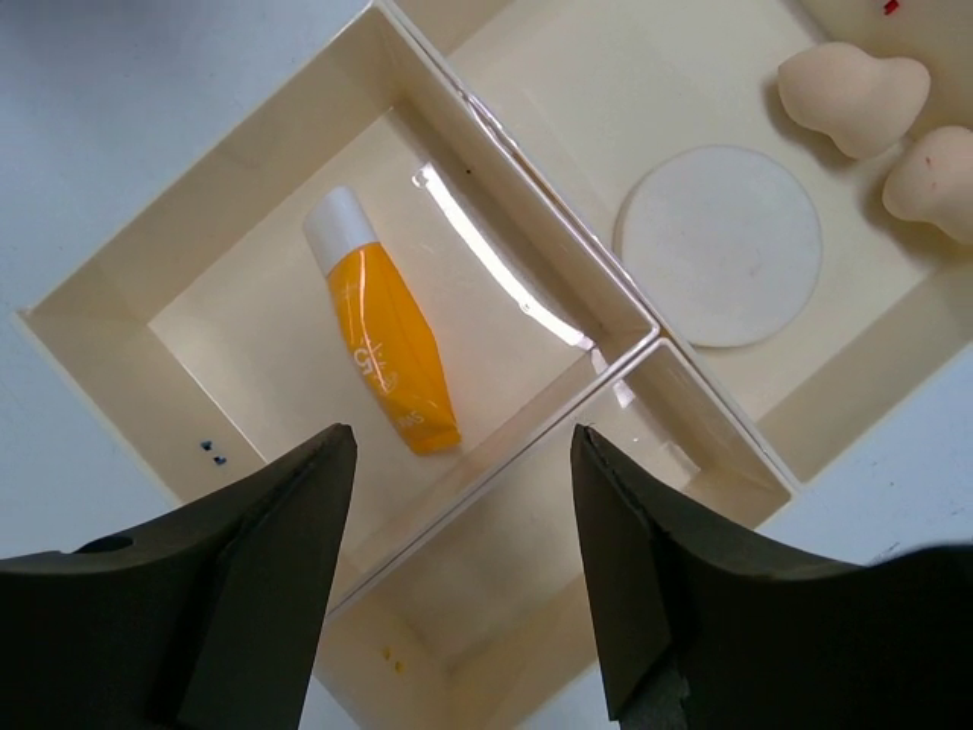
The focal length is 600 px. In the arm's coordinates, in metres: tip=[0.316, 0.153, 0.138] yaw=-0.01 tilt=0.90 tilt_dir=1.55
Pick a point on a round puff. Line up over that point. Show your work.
Round puff: at (721, 248)
Where the gripper would land: (471, 413)
Error right in the image: about 0.107 m
Error up in the image: about 0.072 m
Image right, in the arm's axes = (cos(yaw), sin(yaw)) = (cos(-0.01), sin(-0.01)) = (1.000, -0.010)
Image up, in the arm's axes = (-sin(yaw), cos(yaw)) = (0.010, 1.000)
Move = error right * image right + error up * image up = 0.107 * (1.000, -0.010) + 0.072 * (0.010, 1.000) = (0.108, 0.071) m
Target = tip + move = (0.316, 0.153) + (0.108, 0.071) = (0.424, 0.224) m
Length of the move = sqrt(0.108^2 + 0.071^2) = 0.129 m
Already lined up (within 0.02 m)? 0.129 >= 0.02, so no
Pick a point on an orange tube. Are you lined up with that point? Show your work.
Orange tube: at (379, 344)
Where the gripper would land: (471, 413)
Error right in the image: about -0.036 m
Error up in the image: about 0.029 m
Image right, in the arm's axes = (cos(yaw), sin(yaw)) = (cos(-0.01), sin(-0.01)) = (1.000, -0.010)
Image up, in the arm's axes = (-sin(yaw), cos(yaw)) = (0.010, 1.000)
Move = error right * image right + error up * image up = -0.036 * (1.000, -0.010) + 0.029 * (0.010, 1.000) = (-0.036, 0.029) m
Target = tip + move = (0.316, 0.153) + (-0.036, 0.029) = (0.280, 0.182) m
Length of the move = sqrt((-0.036)^2 + 0.029^2) = 0.046 m
Lined up (within 0.02 m)? 0.046 >= 0.02, so no
